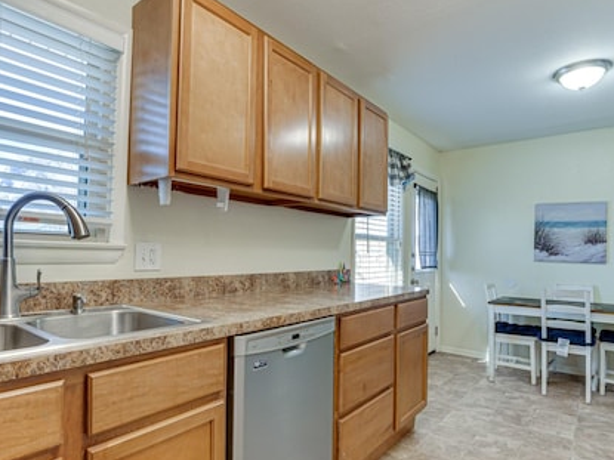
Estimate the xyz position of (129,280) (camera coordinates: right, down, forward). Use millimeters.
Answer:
(-753, 213, 1686)

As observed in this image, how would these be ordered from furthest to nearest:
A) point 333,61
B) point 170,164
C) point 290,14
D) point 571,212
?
point 571,212
point 333,61
point 290,14
point 170,164

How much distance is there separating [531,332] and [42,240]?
3.76m

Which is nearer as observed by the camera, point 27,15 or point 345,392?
point 27,15

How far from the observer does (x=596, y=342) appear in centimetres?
364

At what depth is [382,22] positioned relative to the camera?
90.3 inches

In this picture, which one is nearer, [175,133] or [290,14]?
[175,133]

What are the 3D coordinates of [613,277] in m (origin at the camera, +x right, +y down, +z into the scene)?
(2.83, 0.45, 3.98)

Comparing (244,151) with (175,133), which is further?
(244,151)

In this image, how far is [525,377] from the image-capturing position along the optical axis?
152 inches

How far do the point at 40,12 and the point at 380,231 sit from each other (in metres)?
2.98

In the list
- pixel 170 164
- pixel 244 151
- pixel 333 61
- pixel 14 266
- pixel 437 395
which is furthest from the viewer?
pixel 437 395

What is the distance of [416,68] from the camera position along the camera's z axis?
2842 millimetres

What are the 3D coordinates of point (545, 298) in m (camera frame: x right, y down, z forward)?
(1.96, 0.57, 3.51)

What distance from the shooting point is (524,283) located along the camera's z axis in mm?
4371

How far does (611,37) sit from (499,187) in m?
2.23

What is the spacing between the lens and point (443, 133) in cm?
427

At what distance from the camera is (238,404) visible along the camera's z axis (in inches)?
51.6

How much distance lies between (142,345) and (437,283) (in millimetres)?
4237

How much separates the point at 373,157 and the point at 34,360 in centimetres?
232

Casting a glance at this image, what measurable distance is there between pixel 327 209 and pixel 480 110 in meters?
1.90

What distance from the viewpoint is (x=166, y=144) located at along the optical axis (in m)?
1.52

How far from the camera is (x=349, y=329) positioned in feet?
6.19
